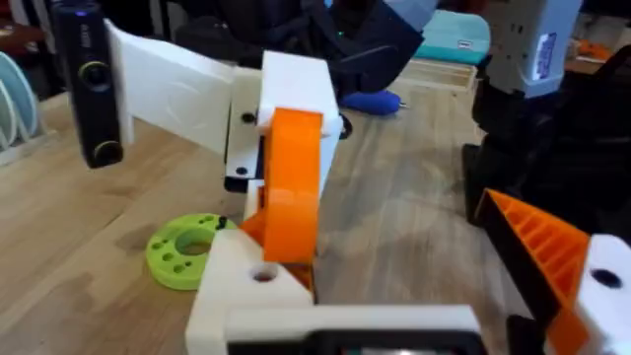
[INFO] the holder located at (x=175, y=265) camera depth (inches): 12.7
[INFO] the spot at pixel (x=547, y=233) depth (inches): 5.2
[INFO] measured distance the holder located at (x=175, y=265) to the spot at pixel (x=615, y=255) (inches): 12.1
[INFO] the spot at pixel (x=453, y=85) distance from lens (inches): 31.7
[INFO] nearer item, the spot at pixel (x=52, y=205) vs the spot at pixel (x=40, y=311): spot at pixel (x=40, y=311)
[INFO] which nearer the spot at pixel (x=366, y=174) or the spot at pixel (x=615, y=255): spot at pixel (x=615, y=255)
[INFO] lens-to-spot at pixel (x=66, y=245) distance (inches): 14.1
